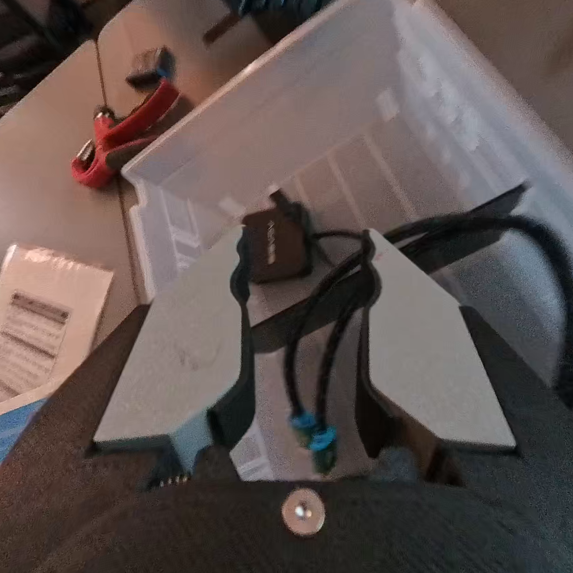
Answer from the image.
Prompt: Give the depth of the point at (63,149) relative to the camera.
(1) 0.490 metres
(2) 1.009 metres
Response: 1

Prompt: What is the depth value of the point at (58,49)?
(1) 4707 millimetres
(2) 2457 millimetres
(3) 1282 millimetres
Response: 3

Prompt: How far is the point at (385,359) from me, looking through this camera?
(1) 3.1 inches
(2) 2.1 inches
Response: 1

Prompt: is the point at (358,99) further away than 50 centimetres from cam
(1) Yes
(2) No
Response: 2

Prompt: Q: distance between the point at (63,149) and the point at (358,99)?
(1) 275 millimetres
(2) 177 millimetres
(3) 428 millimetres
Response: 3

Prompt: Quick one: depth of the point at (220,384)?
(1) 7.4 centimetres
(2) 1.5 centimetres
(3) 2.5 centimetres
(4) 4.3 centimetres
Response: 1

